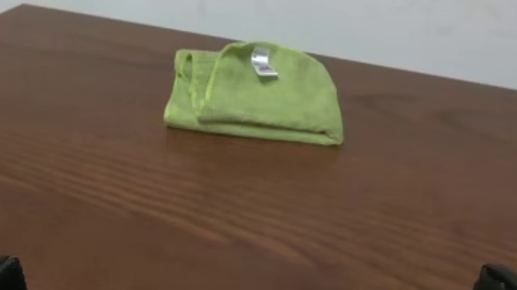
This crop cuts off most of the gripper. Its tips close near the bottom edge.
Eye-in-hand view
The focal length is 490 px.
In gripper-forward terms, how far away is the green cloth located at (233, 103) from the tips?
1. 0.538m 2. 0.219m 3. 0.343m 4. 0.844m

3

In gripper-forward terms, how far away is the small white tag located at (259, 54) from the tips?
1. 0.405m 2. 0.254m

1

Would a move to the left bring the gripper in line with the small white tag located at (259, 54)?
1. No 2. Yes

1

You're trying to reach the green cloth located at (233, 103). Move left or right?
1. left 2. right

1

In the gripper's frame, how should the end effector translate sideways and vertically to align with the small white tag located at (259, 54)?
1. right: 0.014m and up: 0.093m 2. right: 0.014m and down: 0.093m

2

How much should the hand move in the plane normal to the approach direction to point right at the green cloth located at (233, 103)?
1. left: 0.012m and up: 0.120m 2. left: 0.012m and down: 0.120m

2

